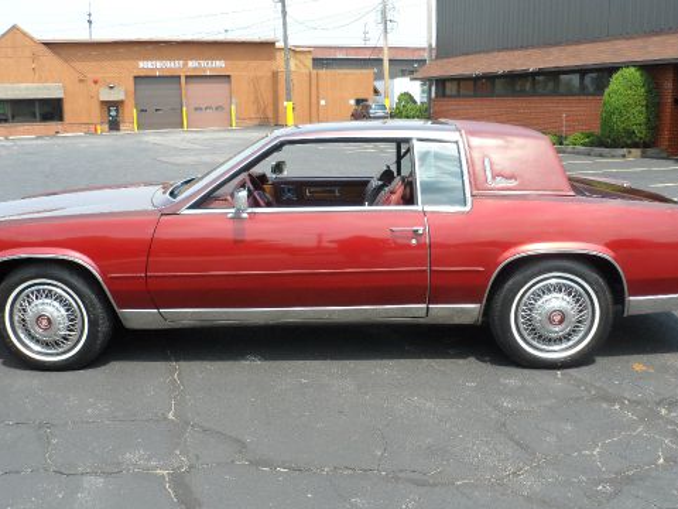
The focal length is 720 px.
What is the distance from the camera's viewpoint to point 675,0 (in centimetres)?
2052

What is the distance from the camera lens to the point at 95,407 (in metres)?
4.04

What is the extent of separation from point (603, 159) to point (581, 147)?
6.24ft

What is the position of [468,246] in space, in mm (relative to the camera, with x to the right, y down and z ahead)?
(775, -47, 4330)

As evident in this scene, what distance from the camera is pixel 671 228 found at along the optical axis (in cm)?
440

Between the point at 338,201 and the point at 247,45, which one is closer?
the point at 338,201

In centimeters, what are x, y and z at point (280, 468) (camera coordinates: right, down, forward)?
(-27, 100, 337)

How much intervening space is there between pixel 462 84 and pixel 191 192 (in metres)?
27.7

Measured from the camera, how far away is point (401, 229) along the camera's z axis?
4313 mm

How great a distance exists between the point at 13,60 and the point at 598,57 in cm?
3774

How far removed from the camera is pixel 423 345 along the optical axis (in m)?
4.98

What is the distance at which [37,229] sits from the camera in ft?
14.3

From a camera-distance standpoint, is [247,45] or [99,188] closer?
[99,188]

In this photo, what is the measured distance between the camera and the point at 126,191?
530 centimetres

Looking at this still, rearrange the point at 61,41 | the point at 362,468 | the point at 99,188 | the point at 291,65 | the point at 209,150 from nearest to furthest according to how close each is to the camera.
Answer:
the point at 362,468 → the point at 99,188 → the point at 209,150 → the point at 61,41 → the point at 291,65

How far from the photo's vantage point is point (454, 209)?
172 inches

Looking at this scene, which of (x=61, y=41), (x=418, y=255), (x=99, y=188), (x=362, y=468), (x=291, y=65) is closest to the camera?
(x=362, y=468)

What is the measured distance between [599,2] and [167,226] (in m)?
23.0

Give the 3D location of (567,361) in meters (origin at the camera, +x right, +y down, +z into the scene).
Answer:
(1.42, 0.67, 4.51)

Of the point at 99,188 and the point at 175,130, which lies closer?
the point at 99,188

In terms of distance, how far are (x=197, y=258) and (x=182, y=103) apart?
167 feet

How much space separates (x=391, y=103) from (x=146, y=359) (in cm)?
5705

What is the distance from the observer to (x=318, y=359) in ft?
15.5
